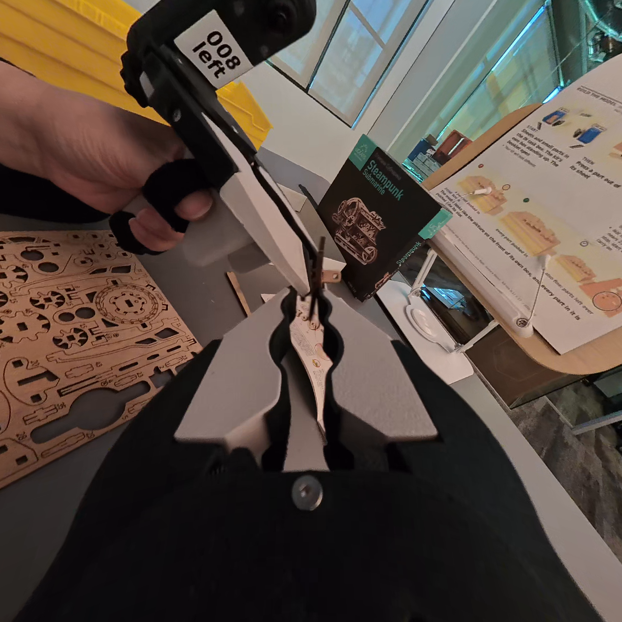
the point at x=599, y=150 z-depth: 31.9 cm
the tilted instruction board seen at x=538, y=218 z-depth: 33.5 cm
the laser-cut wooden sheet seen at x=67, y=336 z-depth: 16.6 cm
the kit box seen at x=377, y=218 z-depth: 38.3 cm
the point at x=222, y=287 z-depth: 27.1 cm
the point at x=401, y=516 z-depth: 4.7 cm
